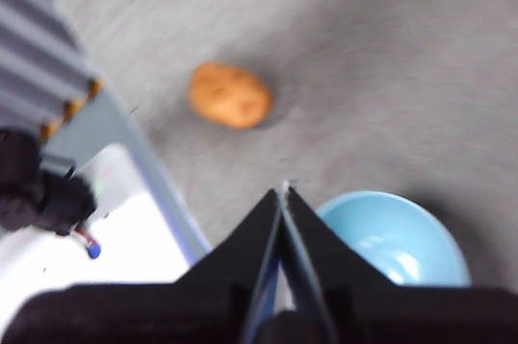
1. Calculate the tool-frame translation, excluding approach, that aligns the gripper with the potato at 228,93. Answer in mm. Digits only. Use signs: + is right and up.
(-54, -61)
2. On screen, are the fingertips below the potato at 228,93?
yes
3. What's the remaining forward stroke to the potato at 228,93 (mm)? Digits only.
286
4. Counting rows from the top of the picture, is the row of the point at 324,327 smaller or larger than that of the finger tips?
larger
